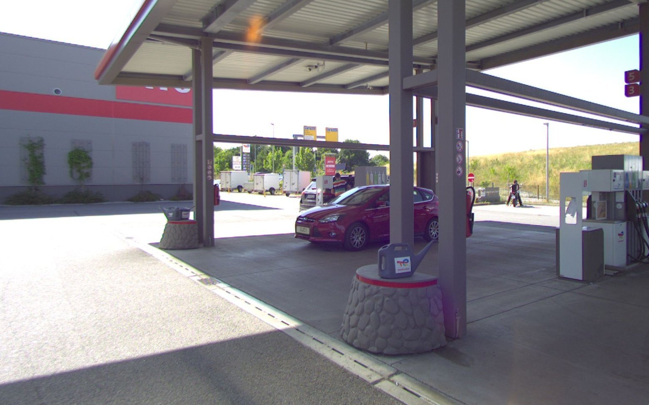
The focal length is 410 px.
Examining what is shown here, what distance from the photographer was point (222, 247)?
957 cm

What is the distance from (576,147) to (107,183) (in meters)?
62.9

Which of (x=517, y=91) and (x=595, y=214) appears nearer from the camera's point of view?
(x=517, y=91)

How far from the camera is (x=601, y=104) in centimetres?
566

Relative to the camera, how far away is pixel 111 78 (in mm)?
12886

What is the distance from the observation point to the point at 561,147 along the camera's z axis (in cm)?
6236

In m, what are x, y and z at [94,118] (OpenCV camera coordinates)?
(-14.01, -4.96, 25.84)

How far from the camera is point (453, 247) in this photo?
9.58m

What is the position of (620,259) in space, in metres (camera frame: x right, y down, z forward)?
(4.88, 0.91, 6.59)

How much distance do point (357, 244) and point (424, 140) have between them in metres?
7.10

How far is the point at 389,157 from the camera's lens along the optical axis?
4573 mm

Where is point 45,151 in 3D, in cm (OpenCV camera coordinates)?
(-1597, -284, 2459)

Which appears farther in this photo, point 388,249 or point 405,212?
point 388,249

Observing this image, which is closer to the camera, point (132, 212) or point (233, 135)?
point (233, 135)

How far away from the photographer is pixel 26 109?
2398 centimetres

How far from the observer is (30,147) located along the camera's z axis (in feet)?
79.2

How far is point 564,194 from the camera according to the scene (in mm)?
6232

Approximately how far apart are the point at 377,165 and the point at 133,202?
761 inches

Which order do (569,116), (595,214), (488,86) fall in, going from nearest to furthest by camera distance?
(488,86) < (569,116) < (595,214)

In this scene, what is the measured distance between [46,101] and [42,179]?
171 inches

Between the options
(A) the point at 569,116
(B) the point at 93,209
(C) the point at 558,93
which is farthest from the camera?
(B) the point at 93,209

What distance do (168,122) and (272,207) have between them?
1022 cm

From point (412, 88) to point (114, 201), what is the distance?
26279mm
